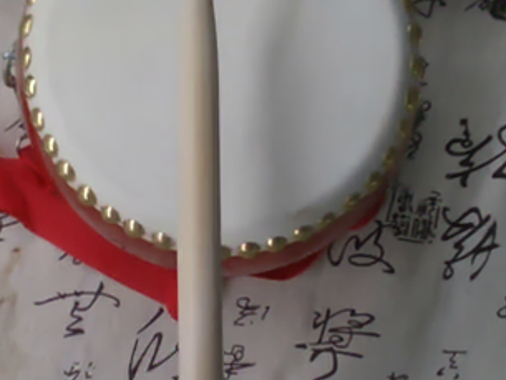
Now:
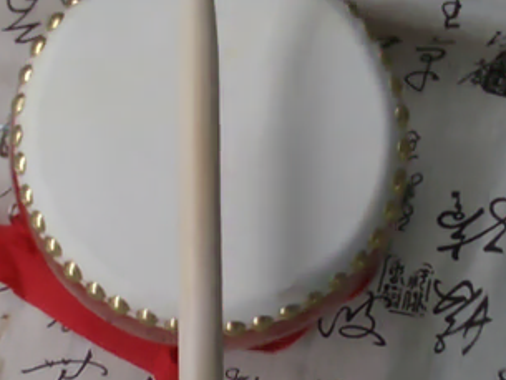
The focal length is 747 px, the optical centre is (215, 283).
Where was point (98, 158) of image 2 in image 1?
[111, 80]
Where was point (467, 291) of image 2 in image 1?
[475, 217]
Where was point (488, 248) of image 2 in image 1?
[496, 174]
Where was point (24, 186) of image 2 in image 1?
[34, 110]
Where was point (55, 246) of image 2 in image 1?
[68, 170]
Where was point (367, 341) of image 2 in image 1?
[376, 268]
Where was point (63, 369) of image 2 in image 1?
[76, 300]
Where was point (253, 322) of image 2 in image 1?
[267, 243]
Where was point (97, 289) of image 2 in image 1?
[111, 213]
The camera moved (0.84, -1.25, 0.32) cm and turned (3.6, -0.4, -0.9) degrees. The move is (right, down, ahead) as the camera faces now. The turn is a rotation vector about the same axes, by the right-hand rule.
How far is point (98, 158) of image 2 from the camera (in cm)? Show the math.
Same point in image 1: (111, 80)
Lens distortion: small
With the camera's turn undone = (111, 80) rotated by (-3.6, 0.4, 0.9) degrees = (121, 128)
Parallax in y = 128 - 158 = -30 px
Pixels from centre = 128 - 283 = -155 px
Depth = (focal length * move down - pixels from centre * move ahead) / parallax = (747 * (-1.25) - (-155) * 0.32) / (-30) = (-933.75 - (-49.6)) / (-30) = -884.15 / (-30) = 29.5 cm
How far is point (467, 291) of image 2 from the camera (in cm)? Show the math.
Same point in image 1: (475, 217)
Lens distortion: small
With the camera's turn undone = (475, 217) rotated by (-3.6, 0.4, 0.9) degrees = (481, 268)
Parallax in y = 268 - 291 = -23 px
Pixels from centre = 268 - 283 = -15 px
Depth = (focal length * move down - pixels from centre * move ahead) / parallax = (747 * (-1.25) - (-15) * 0.32) / (-23) = (-933.75 - (-4.8)) / (-23) = -928.95 / (-23) = 40.4 cm
